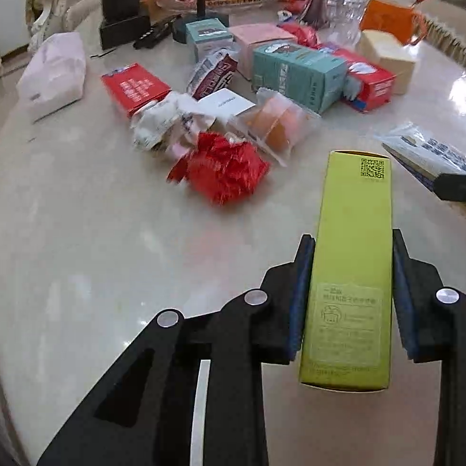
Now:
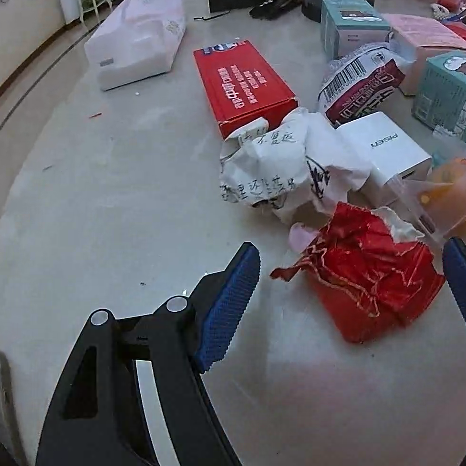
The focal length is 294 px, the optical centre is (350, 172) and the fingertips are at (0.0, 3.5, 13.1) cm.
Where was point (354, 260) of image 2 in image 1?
[209, 156]
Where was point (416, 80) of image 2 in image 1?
[252, 67]
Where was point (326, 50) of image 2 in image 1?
[192, 61]
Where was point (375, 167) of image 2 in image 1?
[220, 114]
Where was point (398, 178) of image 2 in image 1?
[233, 117]
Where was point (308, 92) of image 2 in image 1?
[180, 86]
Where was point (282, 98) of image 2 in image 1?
[163, 90]
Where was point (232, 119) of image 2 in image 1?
[134, 107]
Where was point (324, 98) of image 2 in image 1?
[190, 88]
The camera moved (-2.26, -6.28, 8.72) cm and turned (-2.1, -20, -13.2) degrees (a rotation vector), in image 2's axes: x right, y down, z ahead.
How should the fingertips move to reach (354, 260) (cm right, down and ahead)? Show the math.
Match in image 1: (209, 156)
Lens distortion: significant, but it mostly cancels in the depth
Without the rotation = (209, 156) rotated by (2.1, 20, 13.2) degrees = (328, 129)
Parallax in y = 129 − 260 = -131 px
Pixels from centre = 129 − 172 = -43 px
Depth = (focal length × move down − pixels from centre × move ahead) / parallax = (294 × (-6.28) − (-43) × 8.72) / (-131) = (-1846.32 − (-374.96)) / (-131) = -1471.36 / (-131) = 11.2 cm
Right of the camera = (x − centre x) × depth / focal length = (354 − 350) × 11.2 / 294 = 0.2 cm
Down from the camera = (y − centre y) × depth / focal length = (260 − 172) × 11.2 / 294 = 3.4 cm
From the fingertips = (right, down, depth) − fingertips = (0.2, 3.4, 11.2) − (0.0, 3.5, 13.1) = (0.2, -0.1, -1.9) cm
If I closed now, would that point be between the fingertips? yes
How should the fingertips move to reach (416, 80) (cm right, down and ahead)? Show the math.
Match in image 1: (252, 67)
Lens distortion: too large to triangulate
Estimated depth ≈ 21.4 cm
Right of the camera ≈ 5.1 cm
Down from the camera ≈ -7.1 cm
From the fingertips = (right, down, depth) − fingertips = (5.1, -7.1, 21.4) − (0.0, 3.5, 13.1) = (5.1, -10.6, 8.3) cm
If I closed now, would that point be between the fingertips? no
